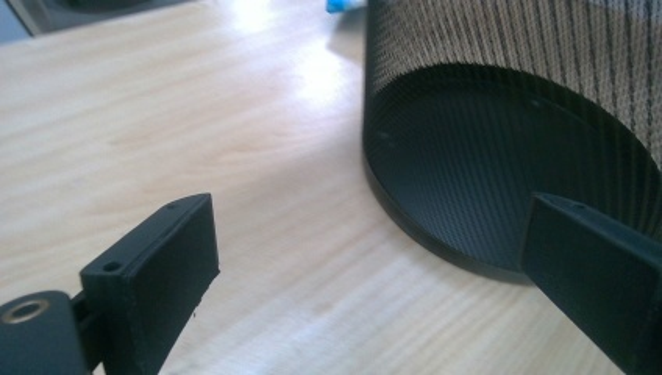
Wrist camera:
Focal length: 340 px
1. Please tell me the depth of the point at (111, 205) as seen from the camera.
Looks like 205 mm.
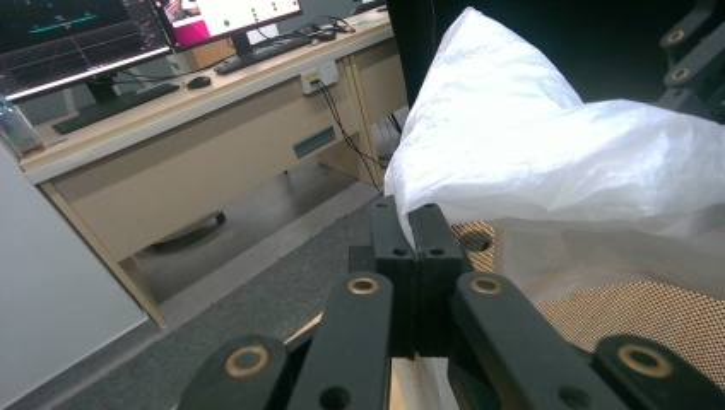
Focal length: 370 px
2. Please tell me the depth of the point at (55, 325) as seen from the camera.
Looks like 1194 mm.
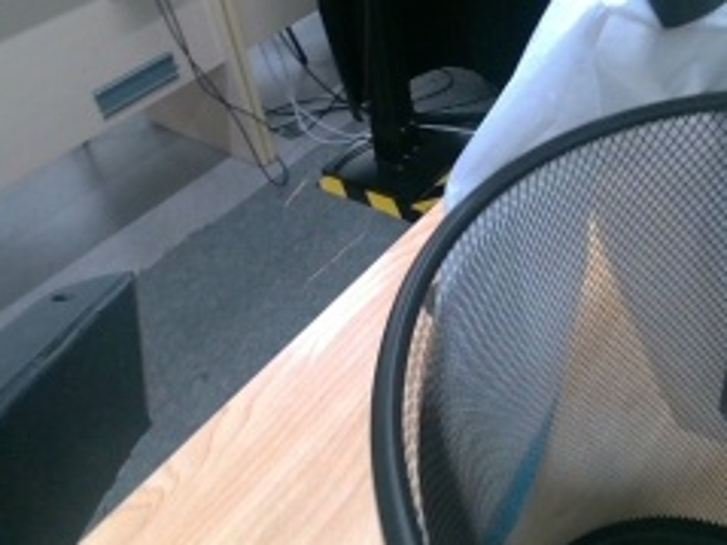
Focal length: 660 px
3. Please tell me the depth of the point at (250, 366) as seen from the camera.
Looks like 1296 mm.
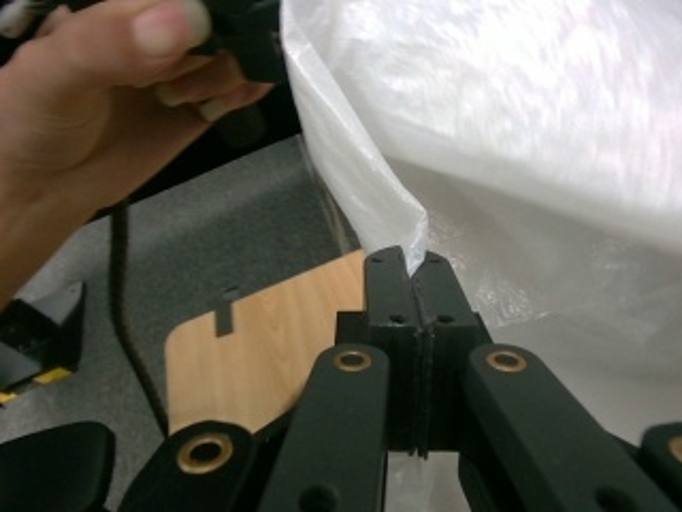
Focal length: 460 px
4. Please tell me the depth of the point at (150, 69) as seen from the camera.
Looks like 148 mm.
